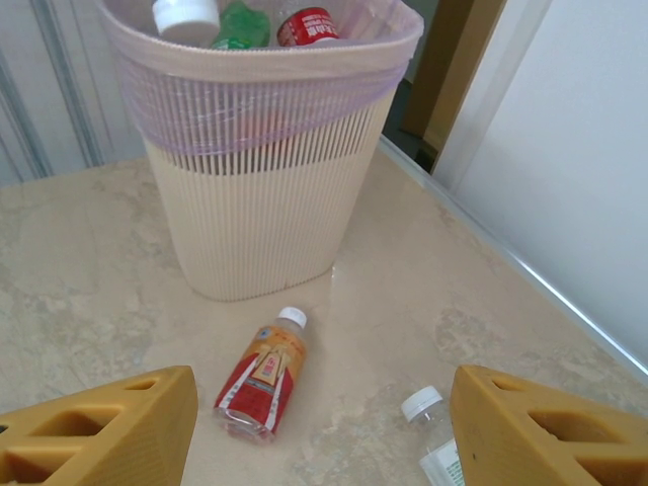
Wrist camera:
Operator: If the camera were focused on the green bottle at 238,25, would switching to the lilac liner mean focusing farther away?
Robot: no
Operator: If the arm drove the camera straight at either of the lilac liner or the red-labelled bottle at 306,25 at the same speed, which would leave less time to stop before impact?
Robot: the lilac liner
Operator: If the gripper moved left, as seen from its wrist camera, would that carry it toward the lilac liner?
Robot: yes
